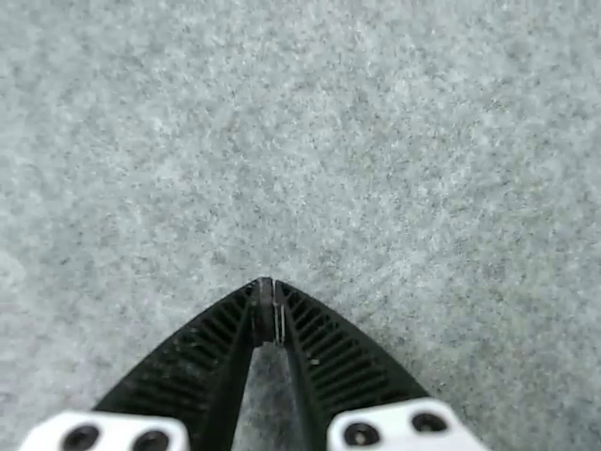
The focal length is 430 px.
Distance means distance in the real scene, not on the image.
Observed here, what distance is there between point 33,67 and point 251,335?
111 millimetres

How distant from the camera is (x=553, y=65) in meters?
0.146

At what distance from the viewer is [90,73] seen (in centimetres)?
13.8

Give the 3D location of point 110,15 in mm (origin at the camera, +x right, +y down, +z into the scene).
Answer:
(-59, -67, 141)

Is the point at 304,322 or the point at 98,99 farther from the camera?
the point at 98,99

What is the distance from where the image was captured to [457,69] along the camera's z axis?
0.144 metres

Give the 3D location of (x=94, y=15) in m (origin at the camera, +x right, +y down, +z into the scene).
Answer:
(-0.064, -0.067, 0.141)

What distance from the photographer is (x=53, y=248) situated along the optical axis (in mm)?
131

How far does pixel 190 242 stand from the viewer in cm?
13.3

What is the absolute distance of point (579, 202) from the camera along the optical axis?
0.140 meters

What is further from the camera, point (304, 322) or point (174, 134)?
point (174, 134)

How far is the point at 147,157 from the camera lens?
0.445 ft

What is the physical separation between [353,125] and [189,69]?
0.057 meters

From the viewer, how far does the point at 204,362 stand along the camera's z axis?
9.4 centimetres

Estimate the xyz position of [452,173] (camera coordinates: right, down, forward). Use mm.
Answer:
(54, -15, 139)

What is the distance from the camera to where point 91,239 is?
0.132 meters

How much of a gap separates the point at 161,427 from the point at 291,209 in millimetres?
77

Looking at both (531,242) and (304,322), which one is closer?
(304,322)

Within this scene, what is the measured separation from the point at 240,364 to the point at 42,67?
11.3 cm

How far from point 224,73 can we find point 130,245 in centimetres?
6.3

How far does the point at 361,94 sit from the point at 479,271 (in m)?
0.069
